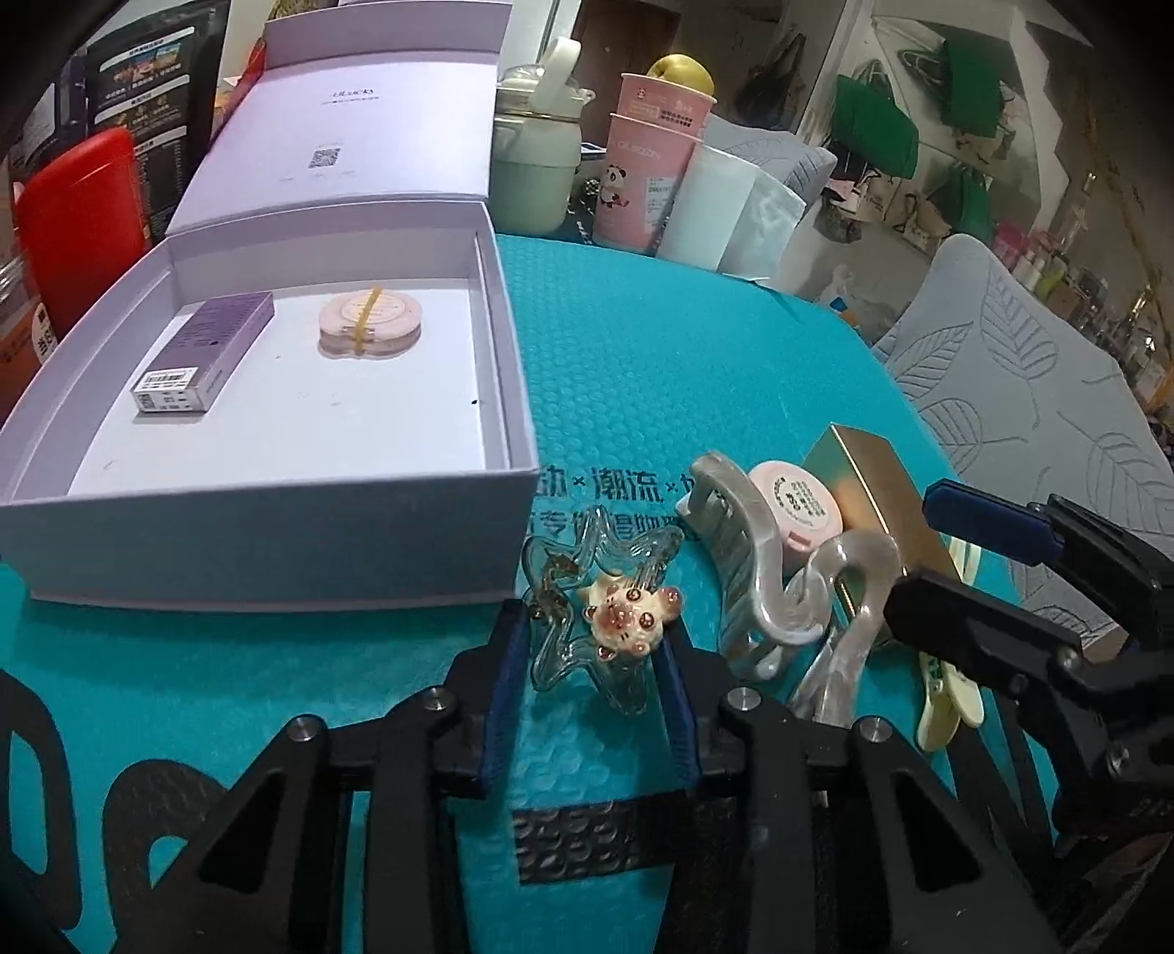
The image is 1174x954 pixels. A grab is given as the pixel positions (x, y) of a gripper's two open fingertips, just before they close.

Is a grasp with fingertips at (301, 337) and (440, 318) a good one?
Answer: Yes

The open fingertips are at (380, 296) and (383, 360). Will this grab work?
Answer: Yes

